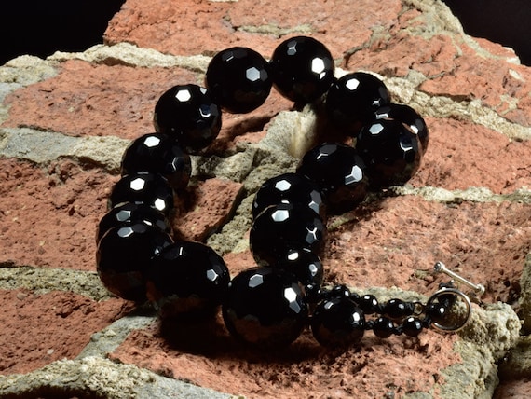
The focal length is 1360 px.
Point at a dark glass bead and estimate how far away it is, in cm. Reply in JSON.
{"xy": [265, 308], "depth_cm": 39.1}
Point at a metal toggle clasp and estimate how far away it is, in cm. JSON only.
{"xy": [458, 278], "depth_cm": 40.1}
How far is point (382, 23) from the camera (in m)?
0.545
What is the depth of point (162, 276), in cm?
39.9
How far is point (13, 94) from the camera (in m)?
0.520
